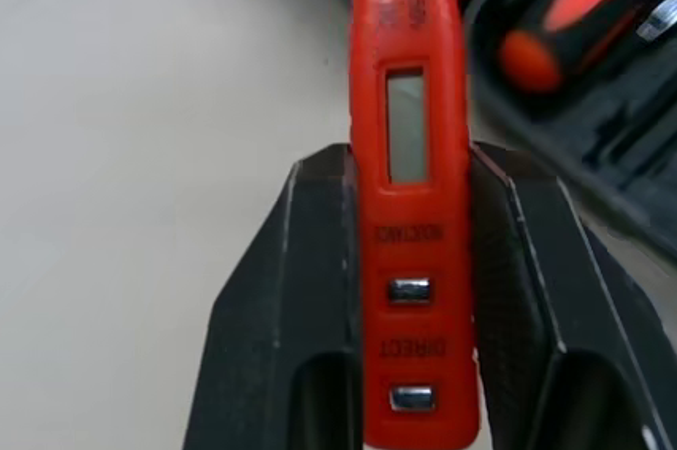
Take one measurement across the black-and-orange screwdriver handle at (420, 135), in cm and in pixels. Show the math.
True size ≈ 1.6 cm
Endpoints: (351, 139), (466, 134)
Apparent size = √((466 − 351)² + (139 − 134)²) = 115 px
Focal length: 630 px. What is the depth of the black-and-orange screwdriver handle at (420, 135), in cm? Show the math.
Depth = focal length × true size ÷ apparent size = 630 × 1.6 ÷ 115 = 8.8 cm
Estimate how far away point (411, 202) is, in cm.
8.3
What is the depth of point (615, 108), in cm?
19.3
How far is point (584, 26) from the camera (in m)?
0.20
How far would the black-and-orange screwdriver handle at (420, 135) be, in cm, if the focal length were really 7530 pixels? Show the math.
Depth = focal length × true size ÷ apparent size = 7530 × 1.6 ÷ 115 = 104.8 cm
